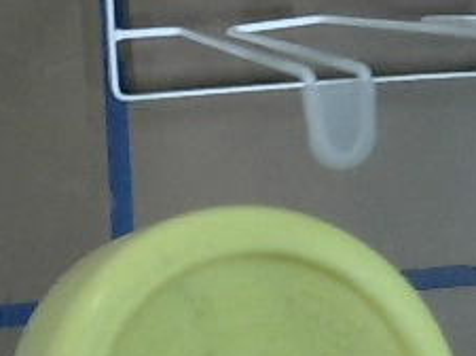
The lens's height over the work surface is 0.417 m.
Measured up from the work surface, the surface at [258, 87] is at 0.000 m.
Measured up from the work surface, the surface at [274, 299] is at 0.287 m.
